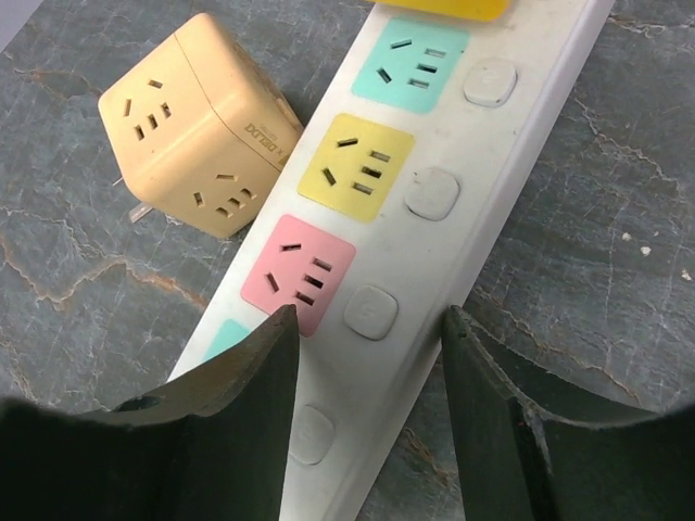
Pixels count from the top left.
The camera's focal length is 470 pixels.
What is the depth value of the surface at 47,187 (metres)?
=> roughly 0.279m
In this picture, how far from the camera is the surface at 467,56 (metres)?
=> roughly 0.155m
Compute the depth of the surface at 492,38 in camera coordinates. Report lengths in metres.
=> roughly 0.153m
